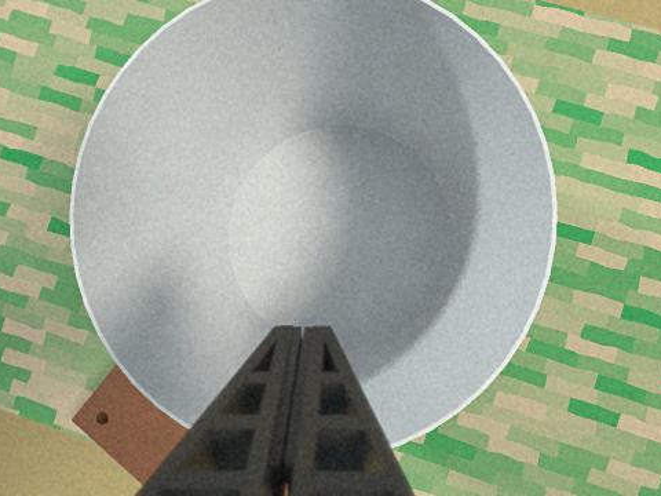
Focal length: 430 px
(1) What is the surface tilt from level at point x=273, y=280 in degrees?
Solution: 0
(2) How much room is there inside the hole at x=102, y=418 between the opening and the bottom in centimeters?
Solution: 0.7
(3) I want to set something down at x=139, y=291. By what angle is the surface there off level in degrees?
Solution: 89
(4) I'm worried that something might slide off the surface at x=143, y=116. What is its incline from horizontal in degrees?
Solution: 89
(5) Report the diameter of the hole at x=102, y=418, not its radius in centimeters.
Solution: 0.7
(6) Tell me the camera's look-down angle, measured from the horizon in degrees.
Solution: 83
